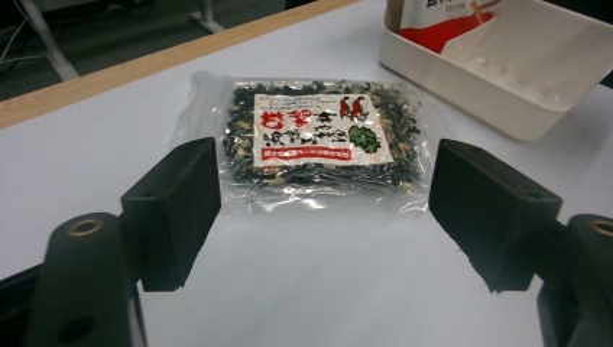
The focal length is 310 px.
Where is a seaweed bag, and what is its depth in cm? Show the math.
Pixel: (326, 142)
Opposite edges: (174, 137), (429, 153)
Size in the image = √((429 − 174)² + (153 − 137)²) = 256 px
Physical size ≈ 24.0 cm
Depth = focal length × physical size / size in the image = 310 × 24.0 / 256 = 29.1 cm
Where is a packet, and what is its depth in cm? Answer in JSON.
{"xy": [437, 19], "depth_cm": 36.5}
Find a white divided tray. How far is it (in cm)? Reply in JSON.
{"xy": [516, 71], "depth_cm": 41.1}
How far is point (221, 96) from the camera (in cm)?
32.6
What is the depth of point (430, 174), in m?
0.28
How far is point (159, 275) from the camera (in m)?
0.07
